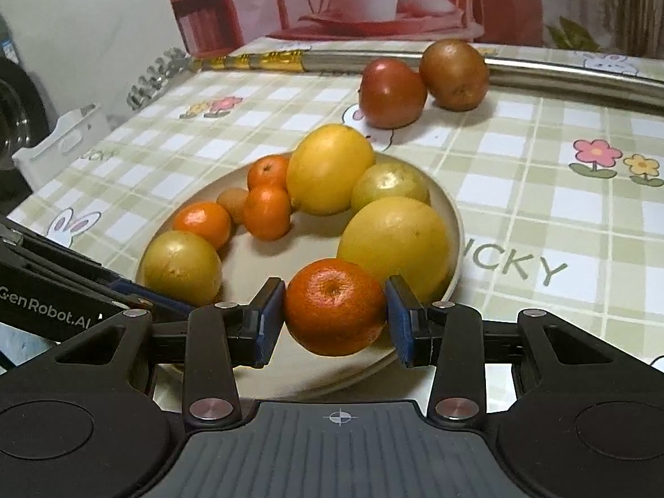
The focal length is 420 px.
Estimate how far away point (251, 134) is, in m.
0.418
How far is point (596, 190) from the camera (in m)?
0.250
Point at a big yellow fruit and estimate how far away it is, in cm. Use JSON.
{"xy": [333, 157], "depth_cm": 25.7}
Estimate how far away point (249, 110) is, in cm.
47.0
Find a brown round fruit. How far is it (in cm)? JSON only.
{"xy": [452, 68], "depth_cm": 34.0}
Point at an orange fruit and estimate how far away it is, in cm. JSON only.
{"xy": [333, 306], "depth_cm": 12.1}
